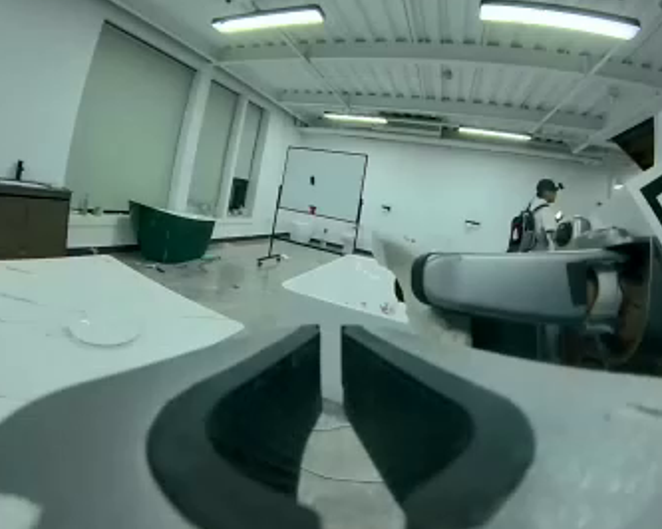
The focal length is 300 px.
[request] what depth is pixel [233, 241] at
Tell me briefly.
[reply] Its depth is about 5.03 metres.
[request] Where along the depth axis is the plate near [106, 329], counting from the camera? Tell me briefly.
[reply] Roughly 0.61 metres from the viewpoint.
[request] Which of the two, pixel [434, 28] or pixel [231, 144], is further from the camera? Tell me briefly.
[reply] Pixel [231, 144], it's more distant.
[request] Estimate depth: pixel [219, 34]. Tell me briefly.
[reply] Close to 2.87 metres.
[request] What depth would a depth sensor at the camera report for pixel [368, 285]? Tell me briefly.
[reply] Maybe 2.63 metres.
